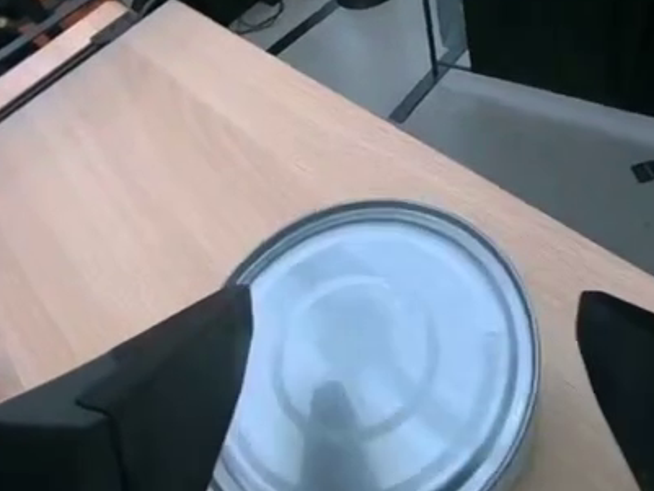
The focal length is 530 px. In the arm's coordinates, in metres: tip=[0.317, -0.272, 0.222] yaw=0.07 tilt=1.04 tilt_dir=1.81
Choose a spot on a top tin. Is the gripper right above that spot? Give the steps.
Top tin: at (377, 354)
Going straight down, the gripper lands at: (438, 346)
Gap right in the picture ≈ -0.015 m
Gap up in the picture ≈ -0.001 m
Picture right, in the arm's axes = (cos(yaw), sin(yaw)) = (cos(0.07), sin(0.07)) = (0.998, 0.070)
Picture up, in the arm's axes = (-sin(yaw), cos(yaw)) = (-0.070, 0.998)
Move = gap right * picture right + gap up * picture up = -0.015 * (0.998, 0.070) + (-0.001) * (-0.070, 0.998) = (-0.015, -0.002) m
Goal = tip + move = (0.317, -0.272) + (-0.015, -0.002) = (0.302, -0.274) m
Distance to move = sqrt((-0.015)^2 + (-0.002)^2) = 0.015 m
Lined up (within 0.02 m)? 0.015 < 0.02, so yes
